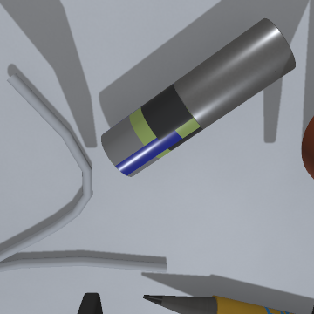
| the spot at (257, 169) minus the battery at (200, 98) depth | 0.03 metres |
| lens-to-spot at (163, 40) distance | 0.11 metres |
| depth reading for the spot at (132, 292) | 0.15 metres |
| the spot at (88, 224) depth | 0.14 metres |
